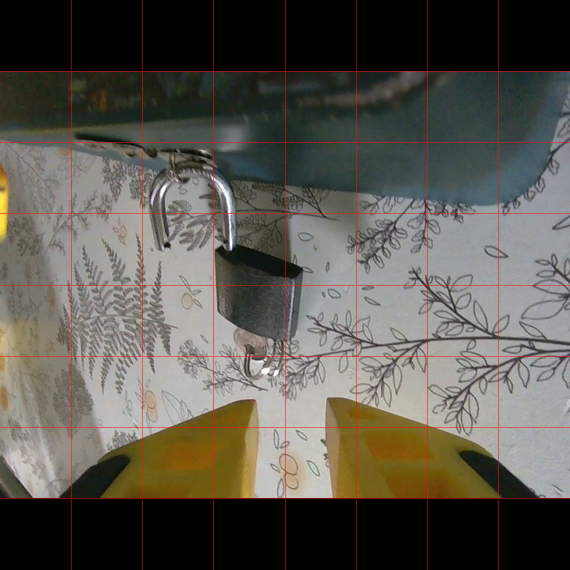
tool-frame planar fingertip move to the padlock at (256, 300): left 0.012 metres, up 0.016 metres
